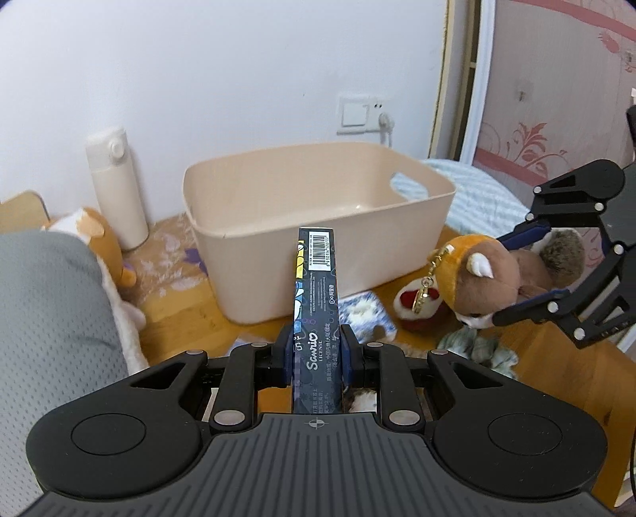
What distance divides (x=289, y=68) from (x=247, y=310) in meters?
0.436

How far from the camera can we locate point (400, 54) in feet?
1.891

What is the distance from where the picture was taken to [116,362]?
0.503 feet

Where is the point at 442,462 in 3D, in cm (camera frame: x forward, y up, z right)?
(4.5, -3.9, 2.4)

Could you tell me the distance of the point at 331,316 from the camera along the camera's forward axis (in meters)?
0.133

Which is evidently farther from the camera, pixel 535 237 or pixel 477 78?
pixel 477 78

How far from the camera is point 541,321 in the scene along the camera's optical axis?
0.515 feet

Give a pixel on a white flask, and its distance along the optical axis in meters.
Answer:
(115, 187), 0.325 meters

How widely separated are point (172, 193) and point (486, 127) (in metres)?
0.809

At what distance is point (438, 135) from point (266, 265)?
2.650ft

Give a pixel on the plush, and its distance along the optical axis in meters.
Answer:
(501, 274), 0.175 meters

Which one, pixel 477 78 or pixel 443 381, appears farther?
pixel 477 78

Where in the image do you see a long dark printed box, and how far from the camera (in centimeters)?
(315,302), 13.8 centimeters

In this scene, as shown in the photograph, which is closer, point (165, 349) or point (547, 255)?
point (547, 255)

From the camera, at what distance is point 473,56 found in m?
0.657

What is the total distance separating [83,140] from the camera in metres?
0.305

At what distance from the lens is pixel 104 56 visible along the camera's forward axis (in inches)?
10.09

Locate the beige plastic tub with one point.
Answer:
(318, 223)

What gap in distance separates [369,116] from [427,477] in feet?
2.307

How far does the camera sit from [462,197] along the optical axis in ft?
1.804

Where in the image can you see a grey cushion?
(51, 310)

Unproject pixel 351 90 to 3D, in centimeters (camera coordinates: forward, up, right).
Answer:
(56.0, 36.8, 6.9)
